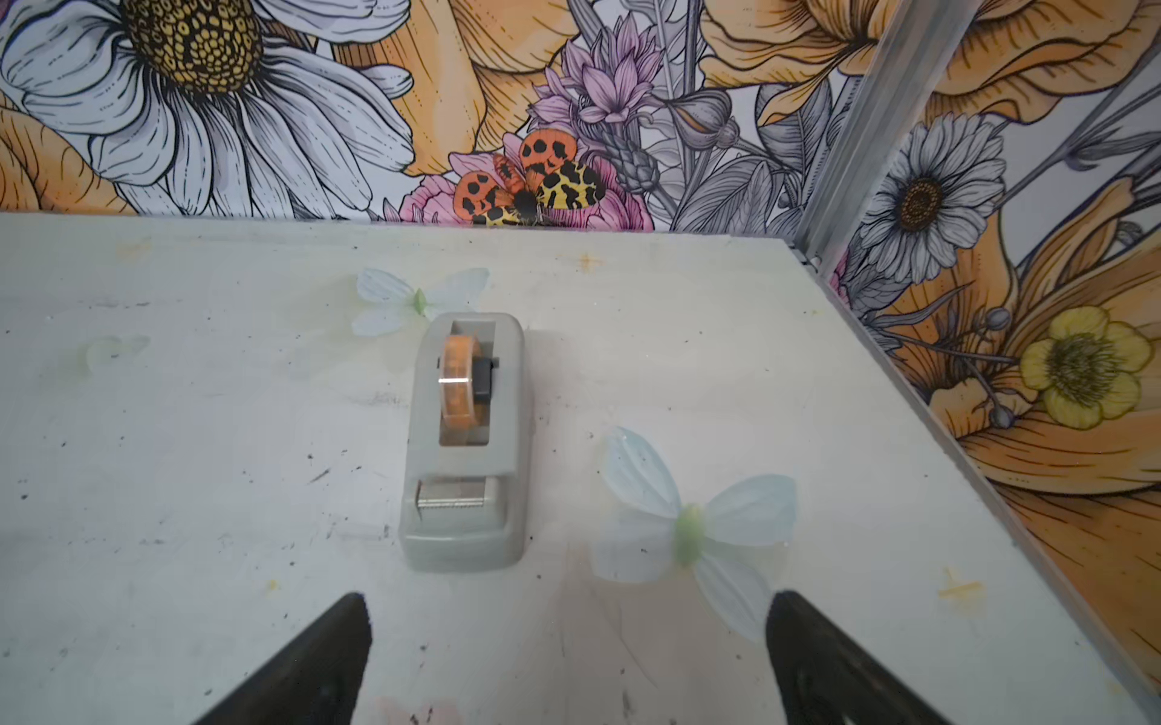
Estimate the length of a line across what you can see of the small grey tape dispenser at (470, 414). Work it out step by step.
Actual size ≈ 11.9 cm
Opposite edges: (459, 570), (478, 313)
Apparent size = √((478 − 459)² + (570 − 313)²) = 258 px
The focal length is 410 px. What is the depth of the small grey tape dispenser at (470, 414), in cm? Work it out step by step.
Depth = focal length × actual size ÷ apparent size = 410 × 11.9 ÷ 258 = 18.9 cm
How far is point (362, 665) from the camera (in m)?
0.088
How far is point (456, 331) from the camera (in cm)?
21.8
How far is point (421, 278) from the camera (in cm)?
33.2
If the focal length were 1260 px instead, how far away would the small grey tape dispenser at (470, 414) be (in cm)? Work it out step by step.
Depth = focal length × actual size ÷ apparent size = 1260 × 11.9 ÷ 258 = 58.1 cm
